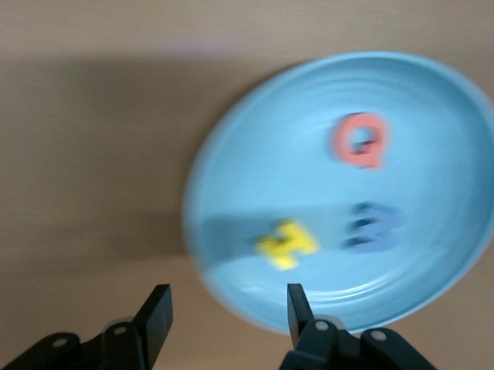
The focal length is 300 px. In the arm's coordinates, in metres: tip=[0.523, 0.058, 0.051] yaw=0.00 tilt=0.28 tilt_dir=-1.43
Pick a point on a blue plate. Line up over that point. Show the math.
Blue plate: pixel (255, 169)
Where the gripper would land: (229, 247)
Offset right in the picture ≈ 0.018 m
Offset up in the picture ≈ 0.055 m
Picture right, in the arm's axes = (cos(yaw), sin(yaw)) = (cos(0.00), sin(0.00)) = (1.000, 0.000)
Picture up, in the arm's axes = (-sin(yaw), cos(yaw)) = (0.000, 1.000)
Move = offset right × picture right + offset up × picture up = 0.018 × (1.000, 0.000) + 0.055 × (0.000, 1.000) = (0.018, 0.055) m
Target = tip + move = (0.523, 0.058) + (0.018, 0.055) = (0.541, 0.113) m
Distance to move = √(0.018² + 0.055²) = 0.058 m
Lined up to begin with (within 0.02 m)? 0.058 ≥ 0.02, so no
